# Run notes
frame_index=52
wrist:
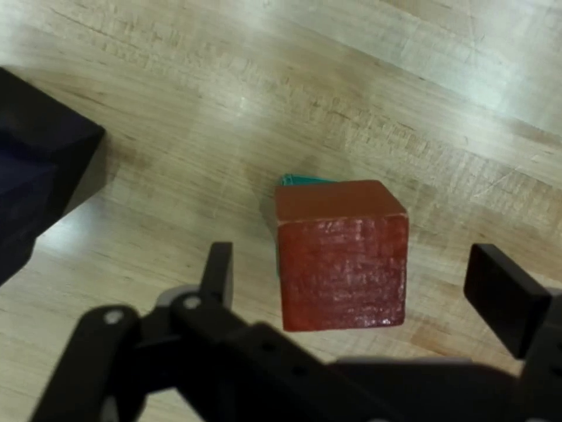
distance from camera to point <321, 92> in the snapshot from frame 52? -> 9.4 in
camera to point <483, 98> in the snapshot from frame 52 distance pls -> 9.6 in
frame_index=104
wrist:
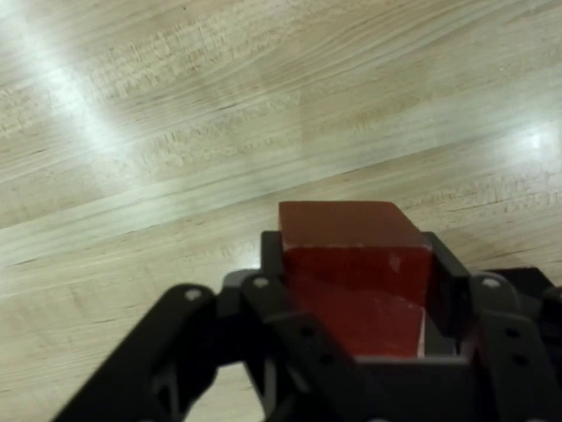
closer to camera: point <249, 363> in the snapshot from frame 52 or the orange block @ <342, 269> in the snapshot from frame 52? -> Point <249, 363> in the snapshot from frame 52
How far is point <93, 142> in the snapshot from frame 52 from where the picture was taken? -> 9.2 in
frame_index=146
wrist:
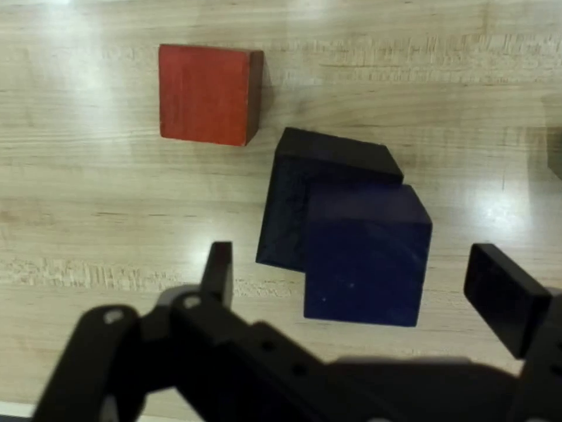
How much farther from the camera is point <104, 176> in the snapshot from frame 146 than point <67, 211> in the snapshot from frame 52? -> 2.0 in
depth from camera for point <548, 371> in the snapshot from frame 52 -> 3.3 in
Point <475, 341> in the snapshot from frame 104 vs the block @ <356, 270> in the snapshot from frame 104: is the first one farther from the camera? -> No
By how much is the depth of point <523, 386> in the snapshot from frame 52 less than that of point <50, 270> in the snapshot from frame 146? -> 10.3 in
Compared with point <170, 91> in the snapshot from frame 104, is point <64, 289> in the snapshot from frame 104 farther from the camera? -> Yes
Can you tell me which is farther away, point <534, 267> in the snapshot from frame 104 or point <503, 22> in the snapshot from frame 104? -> Point <534, 267> in the snapshot from frame 104
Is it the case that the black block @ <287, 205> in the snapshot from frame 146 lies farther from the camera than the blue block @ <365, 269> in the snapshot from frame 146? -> Yes
